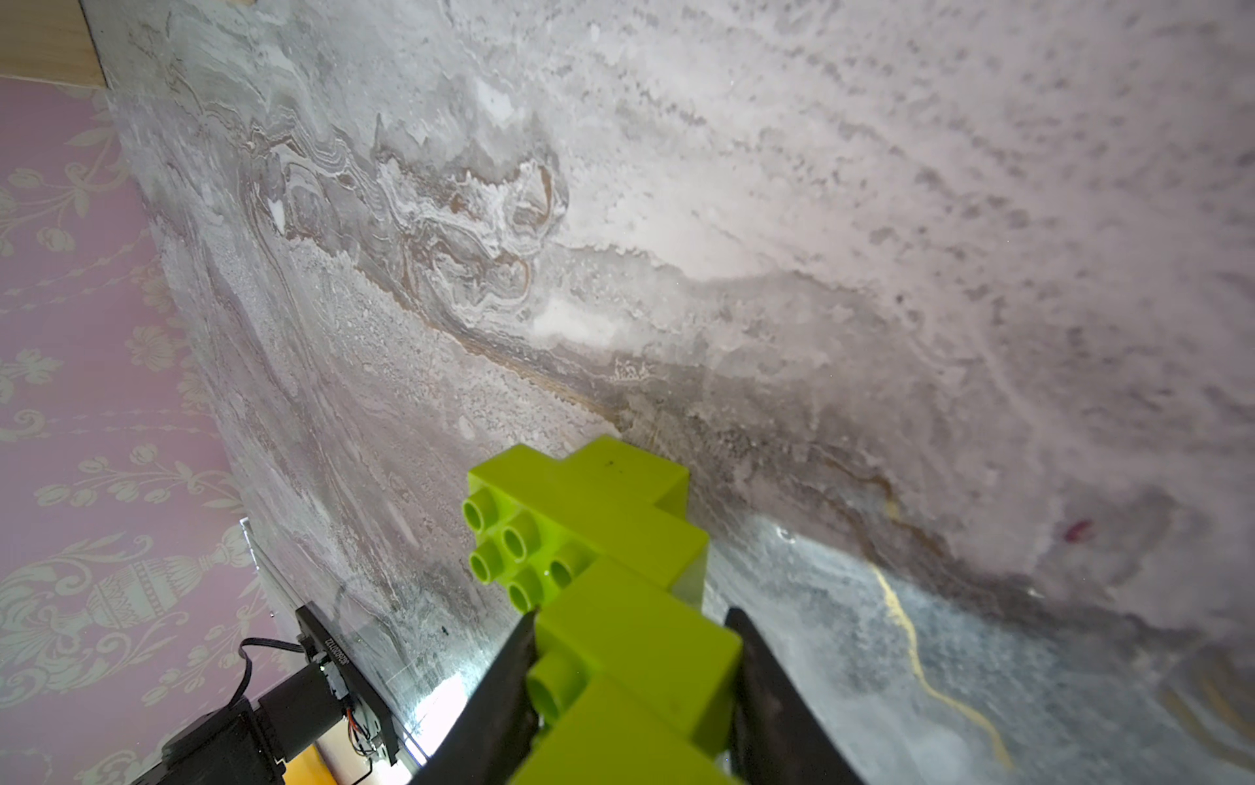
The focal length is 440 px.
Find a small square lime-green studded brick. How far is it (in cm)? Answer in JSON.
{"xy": [616, 628], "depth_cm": 7.7}
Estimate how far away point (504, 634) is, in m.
0.22
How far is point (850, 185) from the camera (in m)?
0.08
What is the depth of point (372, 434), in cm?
25.3
